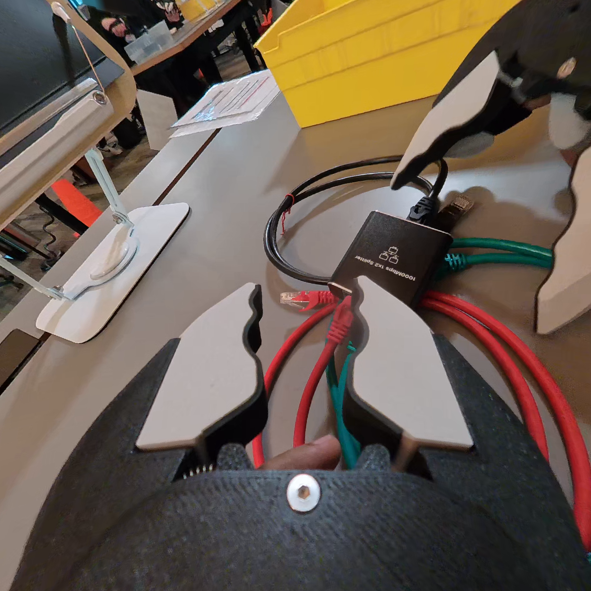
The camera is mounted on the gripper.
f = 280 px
From the point at (543, 175), how far is the point at (41, 44)? I need it in millimeters. 445 millimeters
From the point at (295, 491), how far is the point at (289, 41)? I need it in millimeters. 404 millimeters
From the point at (378, 423), how far is the point at (501, 198)? I need it in millimeters. 211 millimeters
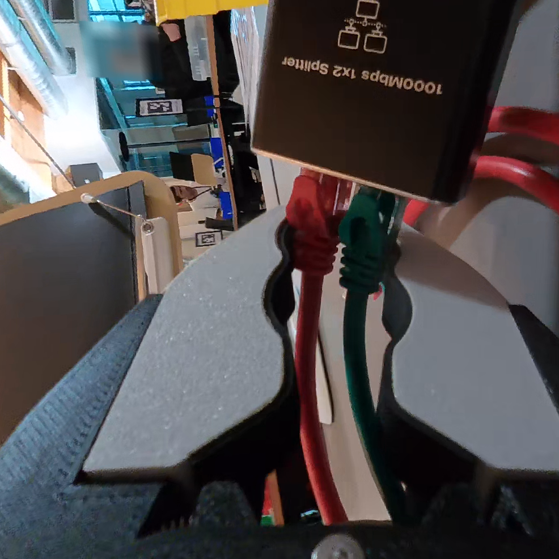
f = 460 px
From the point at (349, 443), how far is the point at (454, 313)? I need it in millimeters. 323 millimeters
From the point at (289, 496), how far is the point at (303, 58)? I need it in millimeters. 1878 millimeters
From the point at (286, 265), how far is the point at (12, 292)? I need it in millimeters. 489 millimeters
